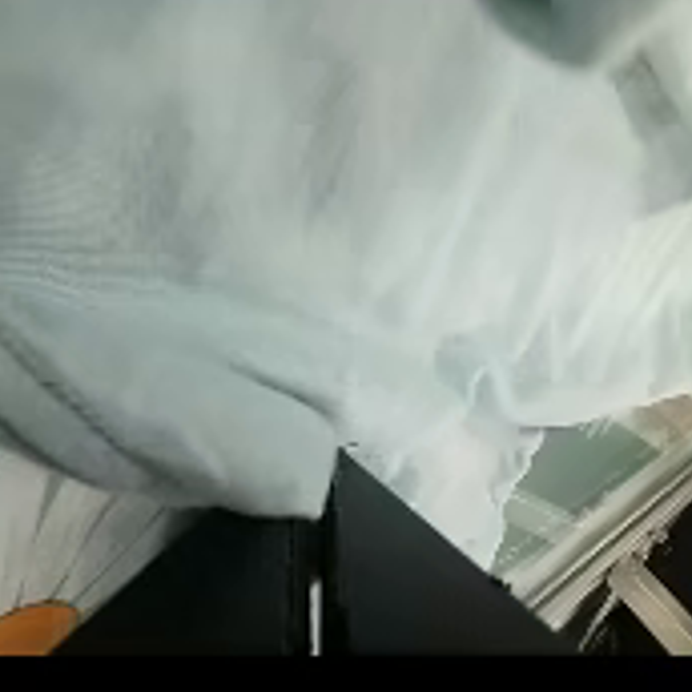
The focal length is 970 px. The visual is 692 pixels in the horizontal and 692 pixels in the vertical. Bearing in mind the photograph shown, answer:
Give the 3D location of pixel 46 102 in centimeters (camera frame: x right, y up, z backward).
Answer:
(-3.8, 3.1, -12.2)

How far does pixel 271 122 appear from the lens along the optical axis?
0.157 m

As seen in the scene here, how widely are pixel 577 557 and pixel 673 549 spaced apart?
0.385 ft

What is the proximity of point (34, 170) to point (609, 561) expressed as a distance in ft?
1.692

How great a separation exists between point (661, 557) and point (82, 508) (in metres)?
0.516

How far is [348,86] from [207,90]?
3.3 cm

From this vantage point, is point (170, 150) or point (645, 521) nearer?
point (170, 150)

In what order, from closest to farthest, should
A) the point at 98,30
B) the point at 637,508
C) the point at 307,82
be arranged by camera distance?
the point at 98,30 < the point at 307,82 < the point at 637,508

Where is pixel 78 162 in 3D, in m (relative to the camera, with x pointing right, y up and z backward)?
(-0.037, 0.025, -0.131)

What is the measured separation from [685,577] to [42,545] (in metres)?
0.518

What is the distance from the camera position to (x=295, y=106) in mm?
159

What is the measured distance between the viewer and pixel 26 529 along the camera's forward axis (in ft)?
0.558

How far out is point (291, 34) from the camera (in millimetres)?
150

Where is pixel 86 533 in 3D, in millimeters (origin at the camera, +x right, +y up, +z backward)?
(-49, -36, -184)

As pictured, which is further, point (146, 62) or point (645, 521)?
point (645, 521)

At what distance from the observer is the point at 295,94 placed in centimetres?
15.8

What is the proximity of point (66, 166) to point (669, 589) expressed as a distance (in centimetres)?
56.2

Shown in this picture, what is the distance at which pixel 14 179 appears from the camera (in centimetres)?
12.5

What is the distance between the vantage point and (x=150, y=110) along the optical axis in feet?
0.446

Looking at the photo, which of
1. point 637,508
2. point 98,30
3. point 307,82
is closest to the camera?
point 98,30

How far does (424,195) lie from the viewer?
0.200 metres

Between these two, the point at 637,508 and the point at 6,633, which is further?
the point at 637,508

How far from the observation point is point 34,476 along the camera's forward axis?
16.4cm
